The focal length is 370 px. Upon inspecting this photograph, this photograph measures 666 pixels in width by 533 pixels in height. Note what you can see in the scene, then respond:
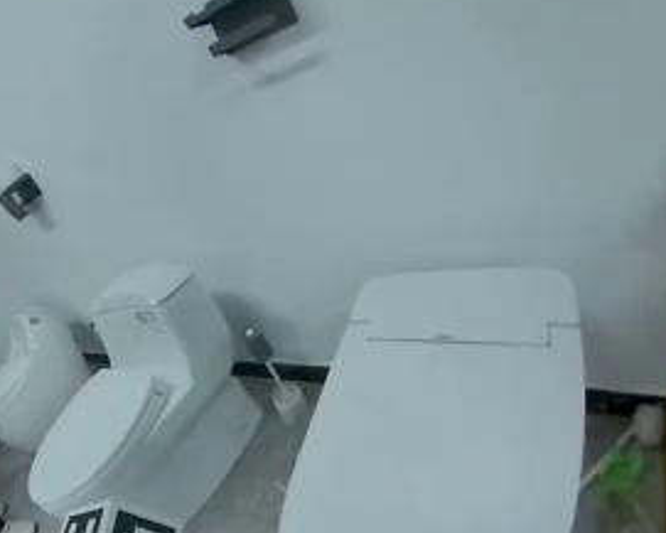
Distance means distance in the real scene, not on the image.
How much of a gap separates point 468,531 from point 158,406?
74.4cm

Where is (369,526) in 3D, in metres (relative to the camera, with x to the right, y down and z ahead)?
(0.068, 0.317, 0.408)

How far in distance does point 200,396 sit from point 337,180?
648mm

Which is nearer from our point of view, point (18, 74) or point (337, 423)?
point (337, 423)

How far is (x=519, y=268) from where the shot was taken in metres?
0.741

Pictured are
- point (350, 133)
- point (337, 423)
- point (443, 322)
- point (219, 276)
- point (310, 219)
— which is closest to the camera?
point (337, 423)

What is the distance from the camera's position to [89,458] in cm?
66.1

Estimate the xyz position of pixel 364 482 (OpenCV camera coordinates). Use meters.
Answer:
(0.059, 0.284, 0.461)

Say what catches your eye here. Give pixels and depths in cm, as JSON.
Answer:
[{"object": "lid", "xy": [446, 438], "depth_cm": 49.3}]

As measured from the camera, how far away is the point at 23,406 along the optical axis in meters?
1.196

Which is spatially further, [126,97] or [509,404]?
[126,97]

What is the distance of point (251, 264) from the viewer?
3.579 feet

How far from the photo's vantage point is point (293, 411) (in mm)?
1153

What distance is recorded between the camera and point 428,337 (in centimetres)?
66.1

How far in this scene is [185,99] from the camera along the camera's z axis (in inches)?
33.40

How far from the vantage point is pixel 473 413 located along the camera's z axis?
51.6 cm

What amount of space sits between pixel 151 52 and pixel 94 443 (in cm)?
96.8

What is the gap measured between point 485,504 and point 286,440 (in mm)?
839
